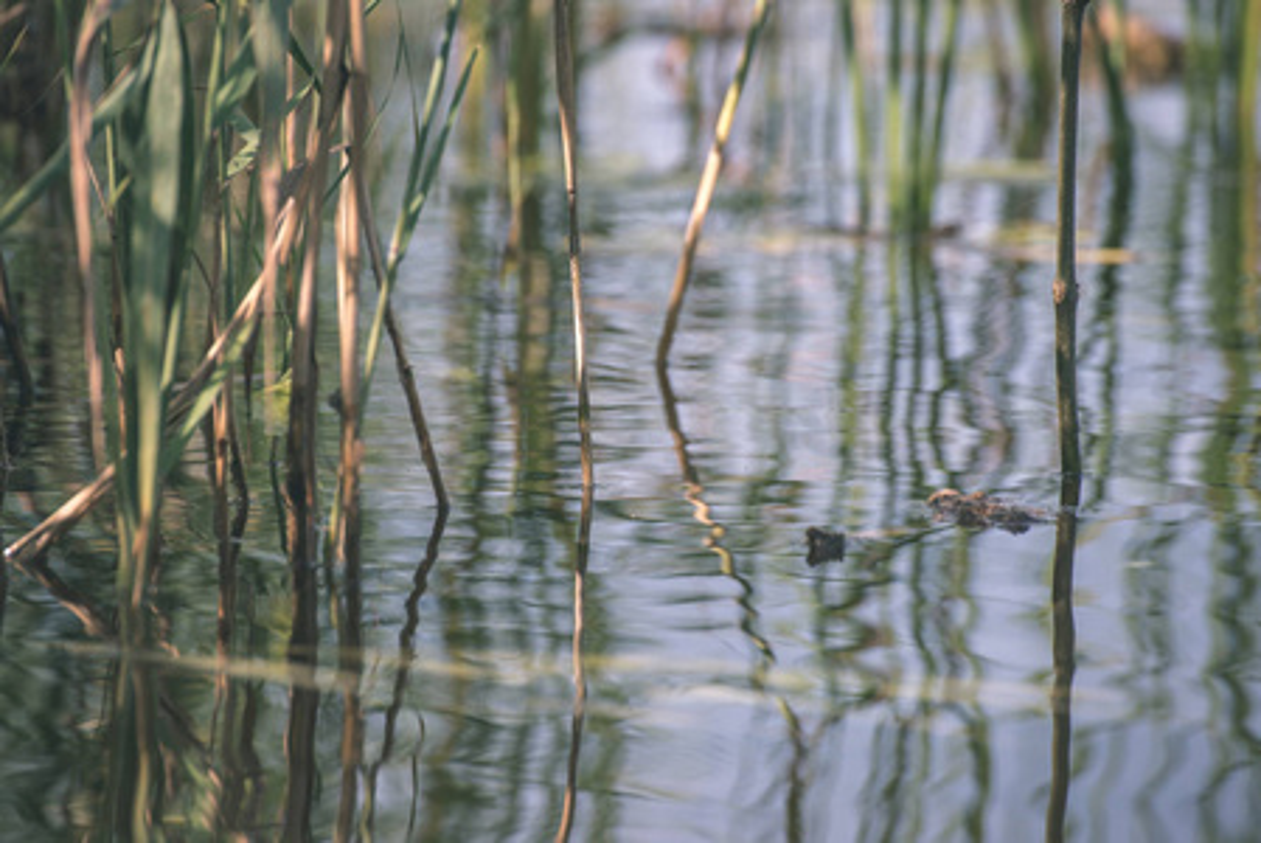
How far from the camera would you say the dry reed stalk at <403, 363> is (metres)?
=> 1.64
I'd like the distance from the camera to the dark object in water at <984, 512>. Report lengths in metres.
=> 1.69
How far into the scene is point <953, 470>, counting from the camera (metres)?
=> 1.84
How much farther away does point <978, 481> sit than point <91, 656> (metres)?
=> 0.38
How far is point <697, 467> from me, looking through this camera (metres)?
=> 1.85
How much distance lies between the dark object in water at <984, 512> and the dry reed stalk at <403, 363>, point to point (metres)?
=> 0.39
